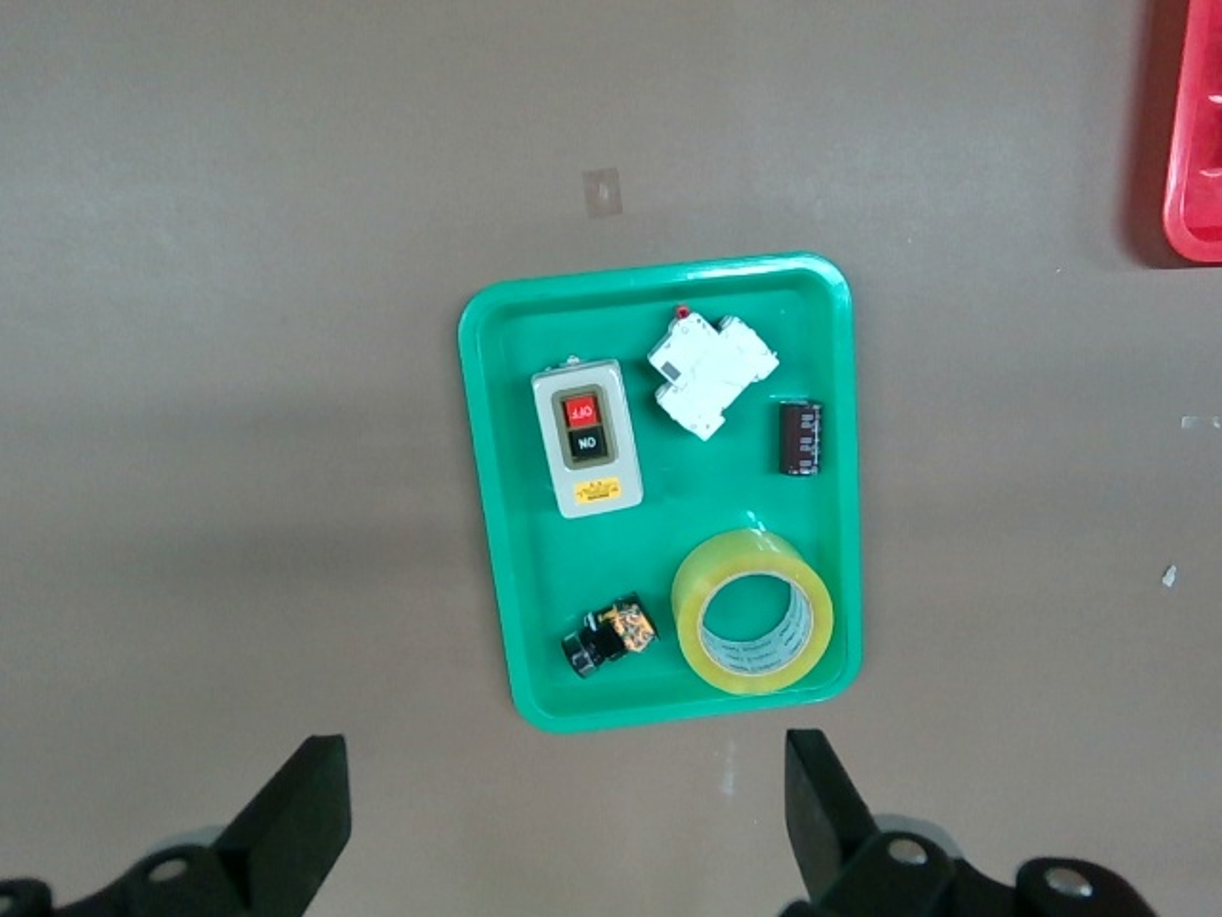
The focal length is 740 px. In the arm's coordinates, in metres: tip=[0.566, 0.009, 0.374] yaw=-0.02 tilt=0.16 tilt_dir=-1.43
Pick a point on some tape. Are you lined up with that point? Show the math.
Tape: pixel (766, 663)
Spot straight below the gripper: (586, 439)
Gap right in the image ≈ 0.127 m
Gap up in the image ≈ -0.176 m
Image right, in the arm's axes = (cos(yaw), sin(yaw)) = (cos(-0.02), sin(-0.02)) = (1.000, -0.020)
Image up, in the arm's axes = (-sin(yaw), cos(yaw)) = (0.020, 1.000)
Move = gap right * image right + gap up * image up = 0.127 * (1.000, -0.020) + (-0.176) * (0.020, 1.000) = (0.123, -0.179) m
Target = tip + move = (0.566, 0.009) + (0.123, -0.179) = (0.689, -0.170) m
Distance to move = sqrt(0.123^2 + (-0.179)^2) = 0.217 m
Lined up (within 0.02 m)? 0.217 >= 0.02, so no
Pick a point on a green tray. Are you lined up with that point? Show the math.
Green tray: pixel (558, 568)
Spot straight below the gripper: (586, 439)
Gap right in the image ≈ -0.025 m
Gap up in the image ≈ -0.108 m
Image right, in the arm's axes = (cos(yaw), sin(yaw)) = (cos(-0.02), sin(-0.02)) = (1.000, -0.020)
Image up, in the arm's axes = (-sin(yaw), cos(yaw)) = (0.020, 1.000)
Move = gap right * image right + gap up * image up = -0.025 * (1.000, -0.020) + (-0.108) * (0.020, 1.000) = (-0.027, -0.107) m
Target = tip + move = (0.566, 0.009) + (-0.027, -0.107) = (0.539, -0.098) m
Distance to move = sqrt((-0.027)^2 + (-0.107)^2) = 0.110 m
Lined up (within 0.02 m)? 0.110 >= 0.02, so no
